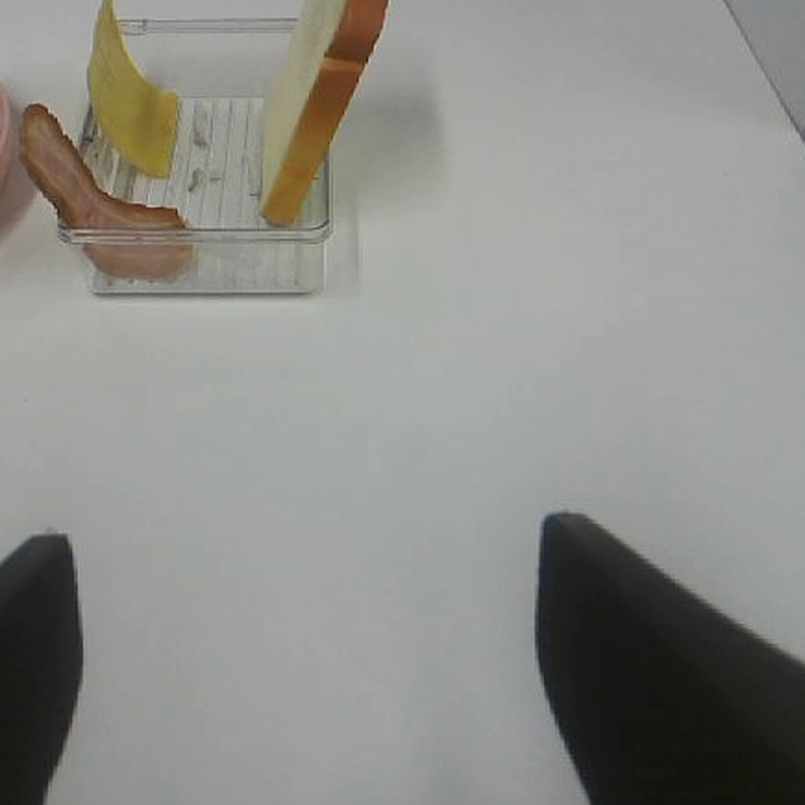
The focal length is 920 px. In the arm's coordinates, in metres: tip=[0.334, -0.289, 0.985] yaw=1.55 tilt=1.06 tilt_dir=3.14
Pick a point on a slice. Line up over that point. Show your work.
Slice: at (341, 19)
Going straight down, the gripper lands: below the picture
Offset right in the picture ≈ 0.022 m
Offset up in the picture ≈ 0.314 m
Picture right, in the arm's axes = (cos(yaw), sin(yaw)) = (cos(1.55), sin(1.55)) = (0.021, 1.000)
Picture up, in the arm's axes = (-sin(yaw), cos(yaw)) = (-1.000, 0.021)
Move = offset right × picture right + offset up × picture up = 0.022 × (0.021, 1.000) + 0.314 × (-1.000, 0.021) = (-0.314, 0.029) m
Goal = tip + move = (0.334, -0.289) + (-0.314, 0.029) = (0.020, -0.260) m
Length of the move = √((-0.314)² + 0.029²) = 0.315 m
Lined up before moving (within 0.02 m)? 0.315 ≥ 0.02, so no
